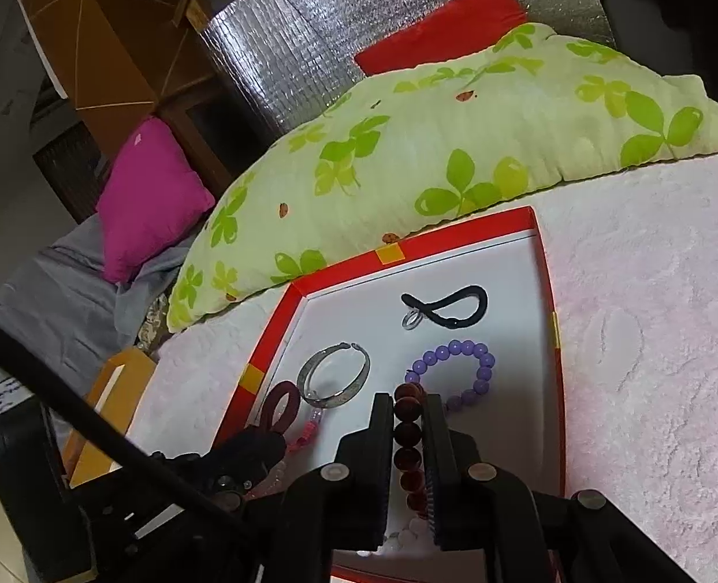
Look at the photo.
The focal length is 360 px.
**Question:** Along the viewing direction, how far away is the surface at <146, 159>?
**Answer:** 759 millimetres

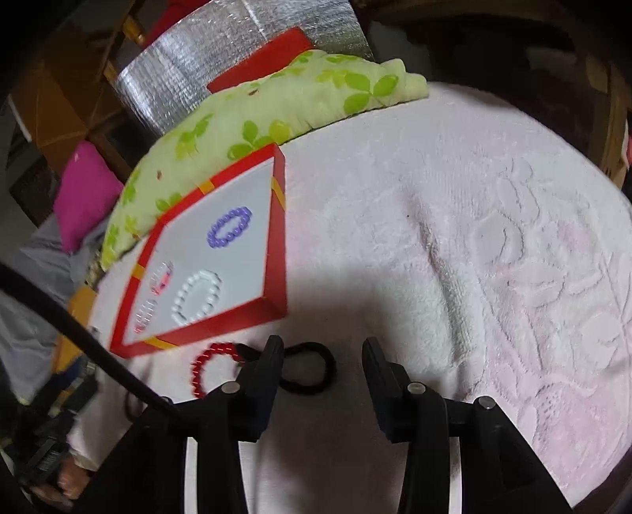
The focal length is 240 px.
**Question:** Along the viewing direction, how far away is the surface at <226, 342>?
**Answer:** 182 millimetres

